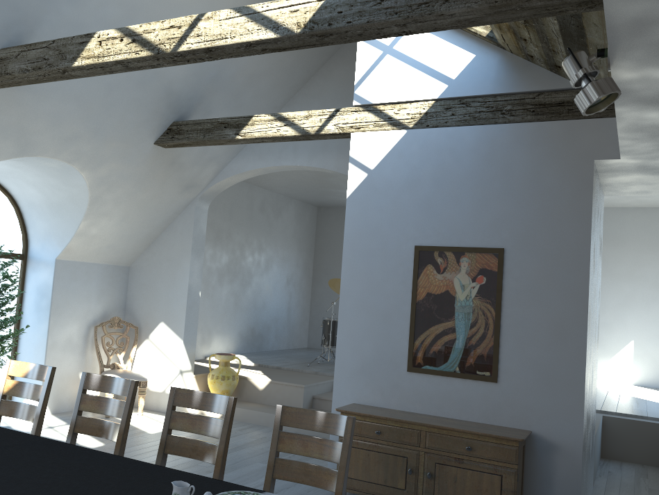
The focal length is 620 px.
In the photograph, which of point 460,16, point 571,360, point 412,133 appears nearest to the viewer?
point 460,16

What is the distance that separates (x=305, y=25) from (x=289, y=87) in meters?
3.73

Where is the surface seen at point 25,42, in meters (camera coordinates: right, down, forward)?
(-2.39, -1.60, 4.85)

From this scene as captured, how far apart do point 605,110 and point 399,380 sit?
8.69 ft

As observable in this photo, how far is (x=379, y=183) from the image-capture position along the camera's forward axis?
538 centimetres

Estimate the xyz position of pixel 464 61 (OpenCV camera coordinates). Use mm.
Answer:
(1126, -1553, 5142)

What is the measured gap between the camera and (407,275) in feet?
17.0

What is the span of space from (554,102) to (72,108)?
418cm

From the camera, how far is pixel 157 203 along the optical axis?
7.52 metres

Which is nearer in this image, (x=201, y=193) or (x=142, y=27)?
(x=142, y=27)

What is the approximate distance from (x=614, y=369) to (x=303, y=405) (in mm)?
5619

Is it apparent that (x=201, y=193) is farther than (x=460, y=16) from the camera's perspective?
Yes

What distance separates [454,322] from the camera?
4.95 meters

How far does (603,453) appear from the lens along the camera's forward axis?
22.9 ft

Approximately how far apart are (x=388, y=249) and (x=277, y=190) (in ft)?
20.5

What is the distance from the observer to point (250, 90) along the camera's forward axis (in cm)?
685

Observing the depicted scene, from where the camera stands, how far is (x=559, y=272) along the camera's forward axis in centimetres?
464

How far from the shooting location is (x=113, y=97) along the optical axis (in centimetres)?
581

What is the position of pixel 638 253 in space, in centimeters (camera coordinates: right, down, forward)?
(513, 10, 1018)

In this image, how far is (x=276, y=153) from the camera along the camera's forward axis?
7.41 m

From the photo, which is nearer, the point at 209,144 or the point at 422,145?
the point at 422,145

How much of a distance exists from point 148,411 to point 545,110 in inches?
231

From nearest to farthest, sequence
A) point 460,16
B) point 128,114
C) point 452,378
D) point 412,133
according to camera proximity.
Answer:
1. point 460,16
2. point 452,378
3. point 412,133
4. point 128,114
